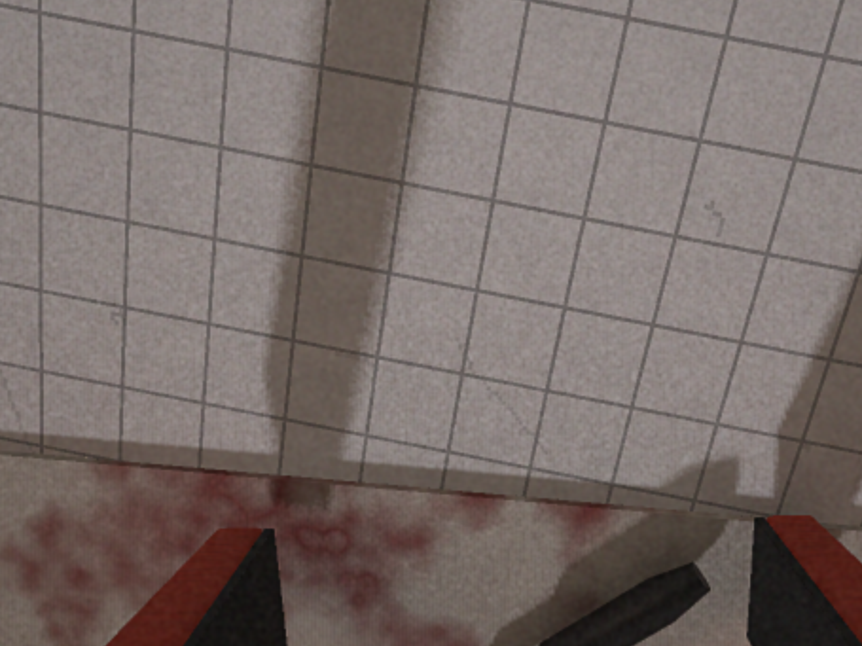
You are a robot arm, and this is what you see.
Q1. How big is the gap between the gripper tips and the plug?
A1. 1.5 cm

Q2. What horizontal-and-vertical displacement aligns the gripper with the point at [36, 161]?
A2. 6.7 cm to the left; 6.0 cm up

Q3. How big is the sideways gap from the hand to the point at [565, 537], and which way?
A3. 0.8 cm to the right

Q4. Given the gripper's current pointing direction, how far ahead of the fingertips is the point at [36, 161]?
A4. 0.9 cm

